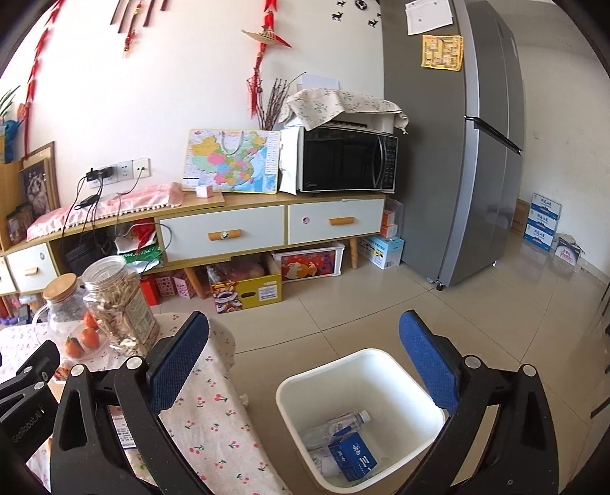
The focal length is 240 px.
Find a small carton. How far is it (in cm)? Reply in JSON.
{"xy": [382, 251], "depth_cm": 120.3}
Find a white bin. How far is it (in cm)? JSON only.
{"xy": [367, 379], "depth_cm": 41.8}
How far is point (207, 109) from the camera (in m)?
0.85
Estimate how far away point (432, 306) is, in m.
0.91
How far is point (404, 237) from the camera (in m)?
1.20
